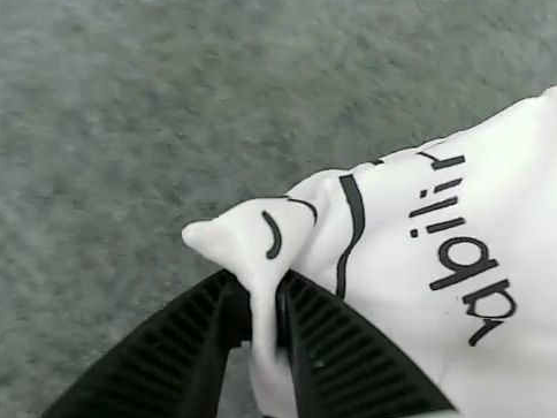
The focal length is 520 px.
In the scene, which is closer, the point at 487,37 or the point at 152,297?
the point at 152,297

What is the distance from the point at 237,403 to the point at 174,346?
0.153 meters

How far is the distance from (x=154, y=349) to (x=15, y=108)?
18.7cm

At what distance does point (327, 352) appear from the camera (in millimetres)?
99

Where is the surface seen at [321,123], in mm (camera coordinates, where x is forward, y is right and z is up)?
(292, 24, 48)

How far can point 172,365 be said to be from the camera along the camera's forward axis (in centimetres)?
9.5

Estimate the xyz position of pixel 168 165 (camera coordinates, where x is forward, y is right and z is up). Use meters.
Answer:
(0.258, -0.054, 0.022)

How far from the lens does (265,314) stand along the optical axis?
12.3 cm

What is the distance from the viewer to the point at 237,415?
23.8 centimetres

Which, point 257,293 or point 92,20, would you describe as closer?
point 257,293

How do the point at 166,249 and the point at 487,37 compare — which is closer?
the point at 166,249

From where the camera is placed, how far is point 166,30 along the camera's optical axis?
0.904ft

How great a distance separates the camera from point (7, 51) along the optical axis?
0.246 metres

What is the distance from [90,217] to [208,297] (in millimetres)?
143

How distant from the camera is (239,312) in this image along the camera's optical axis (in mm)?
121

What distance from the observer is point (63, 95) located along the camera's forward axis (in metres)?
0.249

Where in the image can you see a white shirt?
(521, 267)

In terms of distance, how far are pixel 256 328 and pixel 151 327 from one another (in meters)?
0.028
